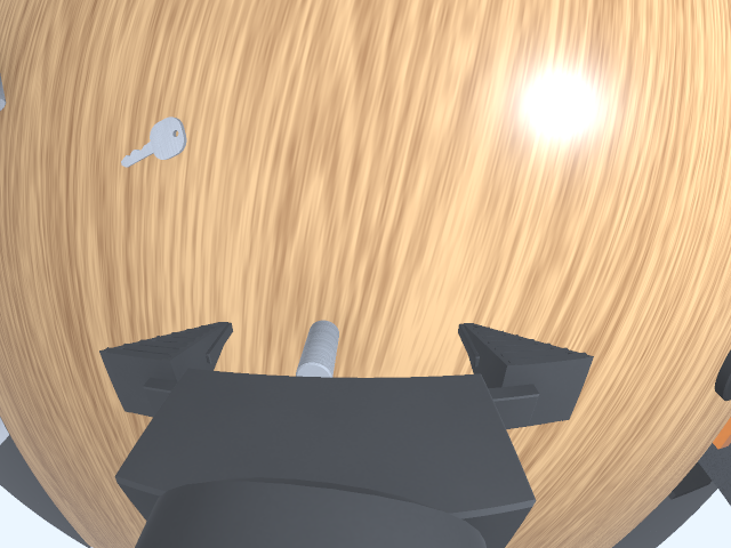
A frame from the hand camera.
> How far does the camera sit from the spot at pixel <658, 243>? Measure in cm. Digits only.
18
> How far away from the viewer does the key near <160, 142> sit? Measure in cm. Digits only.
16
> The cylinder near <319, 351> from the key near <160, 142>, distance? Measure in cm. Digits only.
15
> Checking: how far is the spot at pixel <282, 311> from my camera right now? Measure in cm. Digits only.
20
> Tell me the distance between the spot at pixel <240, 180> and the spot at pixel <25, 148>. Measure in cm. Digits only.
20
> The spot at pixel <25, 148> or the spot at pixel <666, 55>: which one is nearer the camera?
spot at pixel <666, 55>
